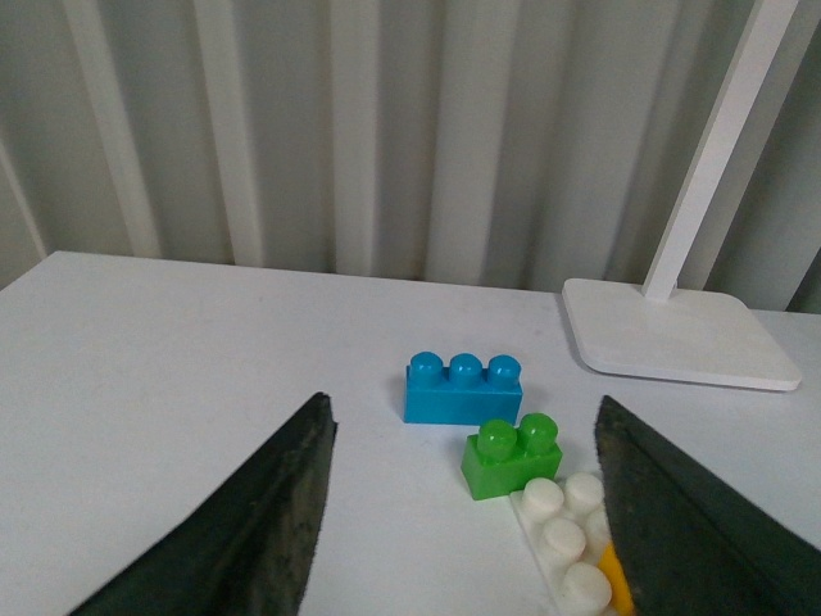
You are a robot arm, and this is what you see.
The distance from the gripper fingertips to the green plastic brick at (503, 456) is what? 267mm
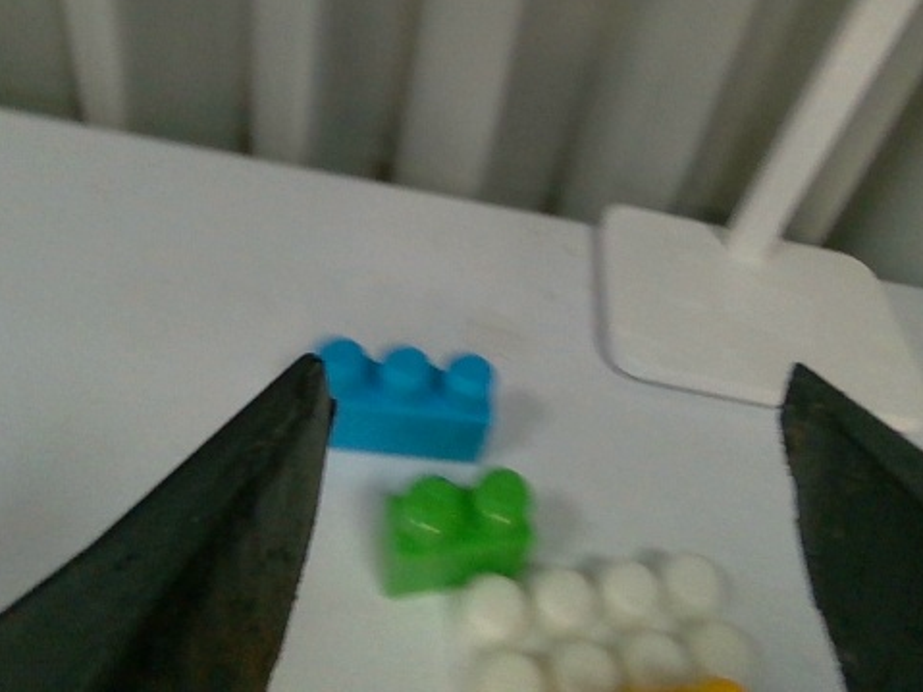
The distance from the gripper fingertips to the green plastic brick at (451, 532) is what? 245mm
